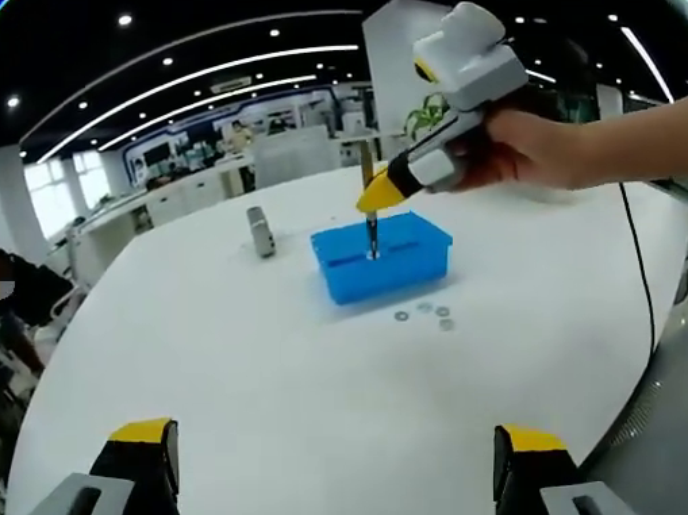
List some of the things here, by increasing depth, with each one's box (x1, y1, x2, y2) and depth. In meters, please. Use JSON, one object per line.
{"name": "blue plastic box", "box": [311, 212, 453, 304], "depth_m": 0.343}
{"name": "silver metal cylinder", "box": [246, 207, 276, 258], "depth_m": 0.480}
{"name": "green potted plant", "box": [404, 93, 449, 141], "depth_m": 0.679}
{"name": "gray office chair", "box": [250, 126, 341, 189], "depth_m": 1.512}
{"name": "computer monitor", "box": [143, 143, 170, 166], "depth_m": 3.884}

